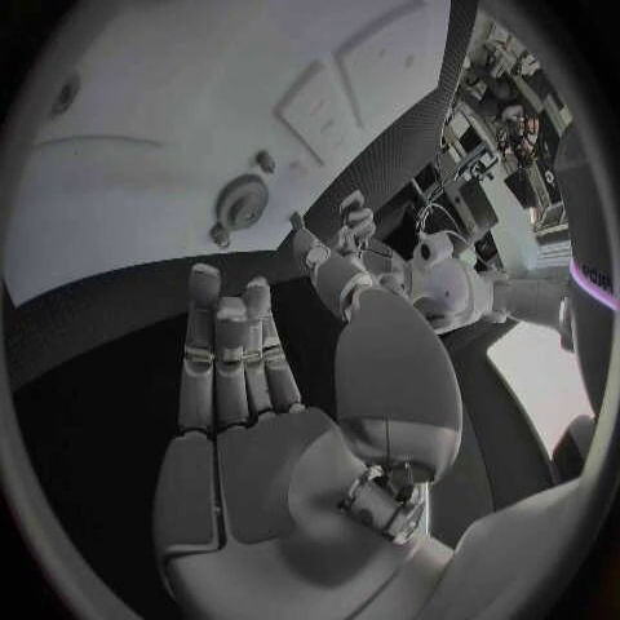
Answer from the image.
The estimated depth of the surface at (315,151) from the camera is 0.170 meters.
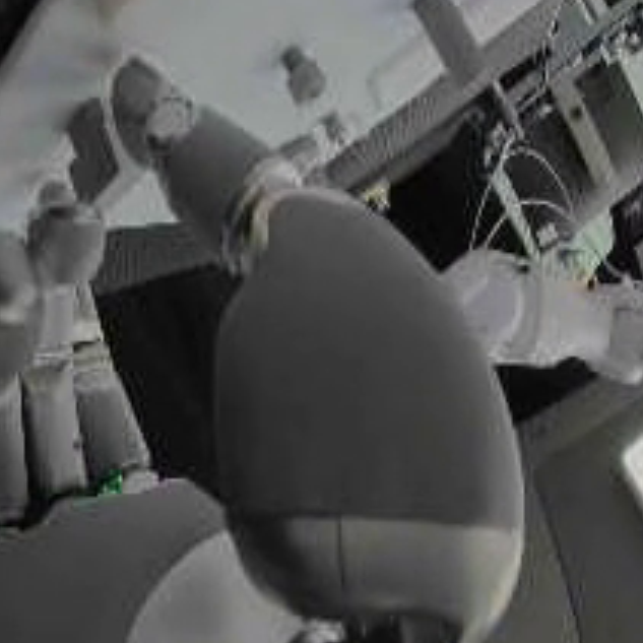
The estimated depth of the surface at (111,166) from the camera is 0.102 meters.
